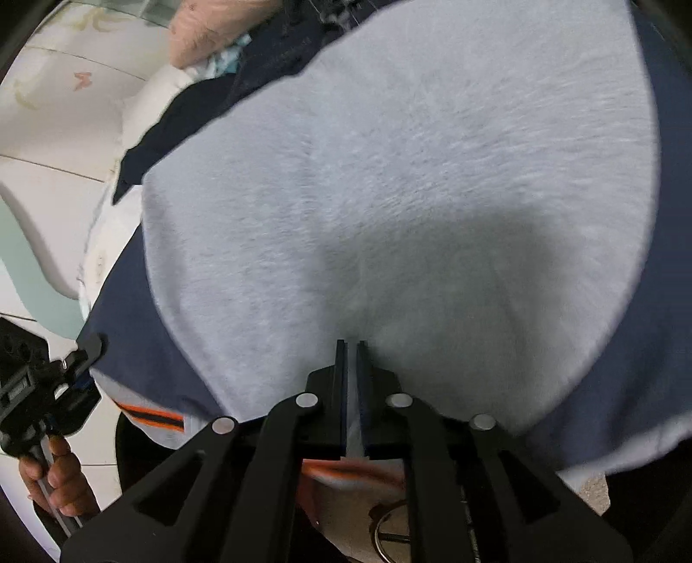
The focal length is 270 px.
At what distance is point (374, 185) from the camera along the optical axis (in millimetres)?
107

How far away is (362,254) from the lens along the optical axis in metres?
0.109

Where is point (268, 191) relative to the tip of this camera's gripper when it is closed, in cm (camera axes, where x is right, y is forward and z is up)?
(-4.2, 0.6, 8.7)

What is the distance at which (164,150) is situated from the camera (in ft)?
1.022

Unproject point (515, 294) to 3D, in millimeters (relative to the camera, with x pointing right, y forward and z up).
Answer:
(63, 83, -4)

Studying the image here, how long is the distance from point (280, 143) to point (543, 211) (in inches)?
5.39

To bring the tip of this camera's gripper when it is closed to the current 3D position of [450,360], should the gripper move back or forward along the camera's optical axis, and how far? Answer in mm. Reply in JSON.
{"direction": "back", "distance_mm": 38}

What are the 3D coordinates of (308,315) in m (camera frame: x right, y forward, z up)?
(-0.016, 0.119, -0.014)

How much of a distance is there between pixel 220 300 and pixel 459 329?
0.128m

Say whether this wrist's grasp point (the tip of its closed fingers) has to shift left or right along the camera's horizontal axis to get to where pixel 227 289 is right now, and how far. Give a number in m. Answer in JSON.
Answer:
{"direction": "left", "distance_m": 0.069}

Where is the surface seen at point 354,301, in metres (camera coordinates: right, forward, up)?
(0.004, 0.110, -0.007)

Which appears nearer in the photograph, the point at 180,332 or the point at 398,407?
the point at 398,407

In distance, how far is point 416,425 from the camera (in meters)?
0.063

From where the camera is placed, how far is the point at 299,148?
12.8cm

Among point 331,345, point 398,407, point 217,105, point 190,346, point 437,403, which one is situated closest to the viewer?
point 398,407

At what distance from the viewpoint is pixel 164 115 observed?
0.311 meters

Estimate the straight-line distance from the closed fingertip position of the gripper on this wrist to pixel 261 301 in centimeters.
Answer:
5.1

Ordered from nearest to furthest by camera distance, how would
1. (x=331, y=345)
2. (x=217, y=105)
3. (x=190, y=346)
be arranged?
1. (x=331, y=345)
2. (x=190, y=346)
3. (x=217, y=105)

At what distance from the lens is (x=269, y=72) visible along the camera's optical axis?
0.224m

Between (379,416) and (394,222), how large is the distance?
0.071 meters

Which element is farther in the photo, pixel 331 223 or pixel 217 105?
pixel 217 105

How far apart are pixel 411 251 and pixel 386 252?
0.010m

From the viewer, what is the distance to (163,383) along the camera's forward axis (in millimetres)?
159

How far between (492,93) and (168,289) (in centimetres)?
24.1

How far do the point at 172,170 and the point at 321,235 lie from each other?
165mm

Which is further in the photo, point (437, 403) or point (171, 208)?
point (171, 208)

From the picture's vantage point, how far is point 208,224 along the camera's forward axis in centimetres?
15.5
